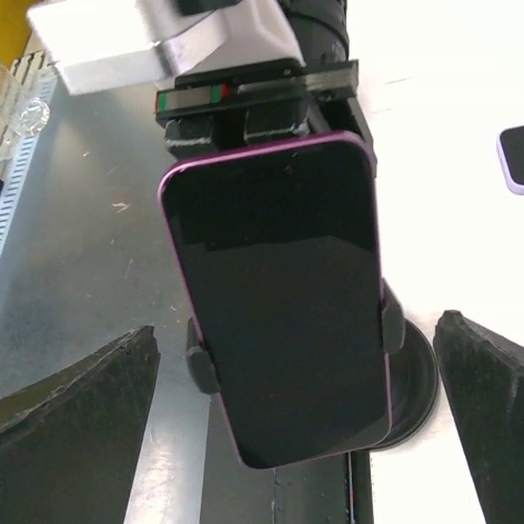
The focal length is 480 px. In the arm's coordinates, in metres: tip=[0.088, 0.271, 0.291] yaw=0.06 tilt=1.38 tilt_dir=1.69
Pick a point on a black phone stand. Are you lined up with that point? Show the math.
Black phone stand: pixel (412, 384)
Going straight down, the gripper lands at: (334, 368)
Gap right in the image ~ 0.015 m
Gap up in the image ~ 0.045 m, ignoring height (the point only appears below the landing spot because of the viewpoint)
Image right, in the arm's axes = (cos(yaw), sin(yaw)) = (cos(0.06), sin(0.06)) = (0.998, 0.060)
Image up, in the arm's axes = (-sin(yaw), cos(yaw)) = (-0.060, 0.998)
Move = gap right * image right + gap up * image up = 0.015 * (0.998, 0.060) + 0.045 * (-0.060, 0.998) = (0.012, 0.046) m
New position = tip + move = (0.088, 0.271) + (0.012, 0.046) = (0.100, 0.317) m
Distance to move = sqrt(0.012**2 + 0.046**2) = 0.048 m
Lined up (within 0.02 m)? 0.048 >= 0.02, so no
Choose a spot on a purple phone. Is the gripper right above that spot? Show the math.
Purple phone: pixel (279, 289)
Going straight down, the gripper lands at: (334, 368)
Gap right in the image ~ -0.012 m
Gap up in the image ~ 0.022 m
Image right, in the arm's axes = (cos(yaw), sin(yaw)) = (cos(0.06), sin(0.06)) = (0.998, 0.060)
Image up, in the arm's axes = (-sin(yaw), cos(yaw)) = (-0.060, 0.998)
Move = gap right * image right + gap up * image up = -0.012 * (0.998, 0.060) + 0.022 * (-0.060, 0.998) = (-0.013, 0.021) m
New position = tip + move = (0.088, 0.271) + (-0.013, 0.021) = (0.075, 0.292) m
Distance to move = sqrt((-0.013)**2 + 0.021**2) = 0.025 m
Lined up (within 0.02 m)? 0.025 >= 0.02, so no
